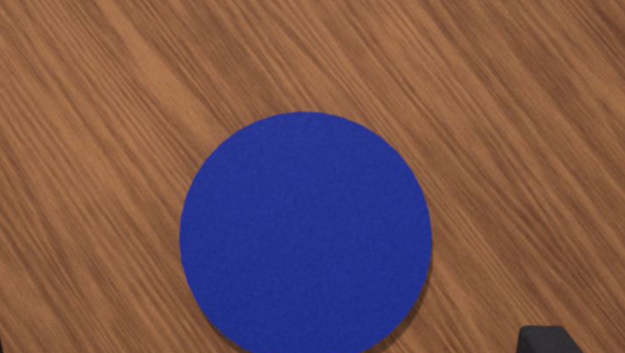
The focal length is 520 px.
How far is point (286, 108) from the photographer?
18.2cm

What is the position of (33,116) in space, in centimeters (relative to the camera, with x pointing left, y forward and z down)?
(10.3, 18.6, -2.2)

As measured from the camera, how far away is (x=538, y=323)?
174 millimetres

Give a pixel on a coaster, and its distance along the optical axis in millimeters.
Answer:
[305, 238], 175 millimeters

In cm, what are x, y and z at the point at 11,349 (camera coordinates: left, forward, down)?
(10.9, 18.2, 6.2)

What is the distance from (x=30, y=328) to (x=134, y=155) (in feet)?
0.24

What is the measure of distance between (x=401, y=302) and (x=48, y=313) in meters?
0.13

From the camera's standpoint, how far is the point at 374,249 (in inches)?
6.85

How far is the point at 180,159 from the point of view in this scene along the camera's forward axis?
7.20 inches

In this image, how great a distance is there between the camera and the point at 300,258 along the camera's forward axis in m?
0.17

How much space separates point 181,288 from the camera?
180 millimetres

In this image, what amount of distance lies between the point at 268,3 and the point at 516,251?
0.400ft

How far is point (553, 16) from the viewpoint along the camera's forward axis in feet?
0.59

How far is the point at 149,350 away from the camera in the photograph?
0.18 metres

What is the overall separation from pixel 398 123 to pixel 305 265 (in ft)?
0.19
